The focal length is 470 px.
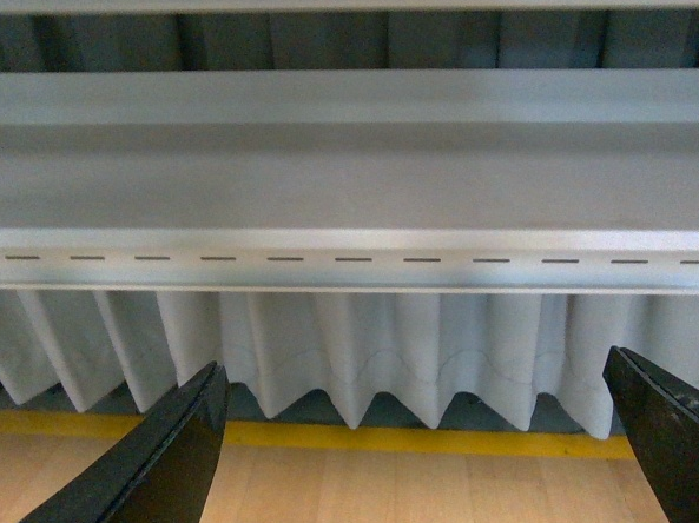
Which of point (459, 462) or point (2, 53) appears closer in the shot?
point (2, 53)

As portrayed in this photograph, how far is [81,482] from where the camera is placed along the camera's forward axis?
0.068m

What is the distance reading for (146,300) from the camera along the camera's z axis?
0.757 metres

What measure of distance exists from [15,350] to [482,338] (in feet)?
2.684

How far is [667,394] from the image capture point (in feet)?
0.262

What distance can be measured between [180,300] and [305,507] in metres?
0.368

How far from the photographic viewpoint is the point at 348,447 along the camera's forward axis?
0.774m

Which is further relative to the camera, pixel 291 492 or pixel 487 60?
pixel 291 492

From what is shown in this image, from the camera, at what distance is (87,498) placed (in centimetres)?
6.5

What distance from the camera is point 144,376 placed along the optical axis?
0.800 m

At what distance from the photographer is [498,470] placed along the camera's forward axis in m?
0.739

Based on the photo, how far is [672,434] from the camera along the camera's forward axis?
79mm

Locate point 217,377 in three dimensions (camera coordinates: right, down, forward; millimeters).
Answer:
(-26, 23, 94)

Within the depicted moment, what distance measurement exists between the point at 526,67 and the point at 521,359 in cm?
43.6

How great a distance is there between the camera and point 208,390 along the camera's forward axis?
0.089 metres

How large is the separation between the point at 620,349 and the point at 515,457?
0.748 m

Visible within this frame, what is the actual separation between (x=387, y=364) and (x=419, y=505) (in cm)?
22.5

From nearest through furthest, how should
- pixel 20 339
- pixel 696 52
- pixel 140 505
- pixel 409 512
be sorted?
1. pixel 140 505
2. pixel 696 52
3. pixel 409 512
4. pixel 20 339

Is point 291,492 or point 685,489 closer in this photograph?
point 685,489

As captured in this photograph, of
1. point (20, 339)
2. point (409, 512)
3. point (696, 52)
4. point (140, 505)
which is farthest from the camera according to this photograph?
point (20, 339)

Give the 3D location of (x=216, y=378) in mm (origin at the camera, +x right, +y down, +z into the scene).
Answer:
(-26, 23, 93)

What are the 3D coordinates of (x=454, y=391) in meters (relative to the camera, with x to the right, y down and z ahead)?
(0.175, 0.218, 0.781)

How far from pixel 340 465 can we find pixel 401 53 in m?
0.618
